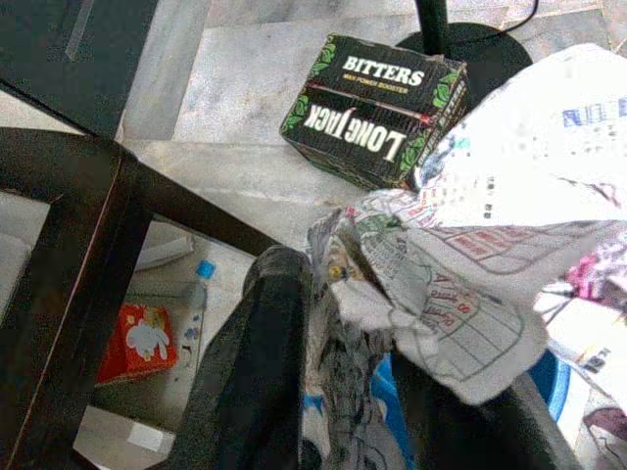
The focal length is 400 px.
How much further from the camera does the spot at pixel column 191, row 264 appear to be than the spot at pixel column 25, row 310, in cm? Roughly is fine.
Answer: roughly 46 centimeters
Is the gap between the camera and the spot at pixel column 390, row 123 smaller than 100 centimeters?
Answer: yes
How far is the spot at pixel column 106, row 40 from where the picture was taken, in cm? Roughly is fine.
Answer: roughly 84 centimeters
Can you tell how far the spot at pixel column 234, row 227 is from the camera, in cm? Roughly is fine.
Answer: roughly 52 centimeters
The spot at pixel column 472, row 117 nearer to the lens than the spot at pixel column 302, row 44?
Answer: yes
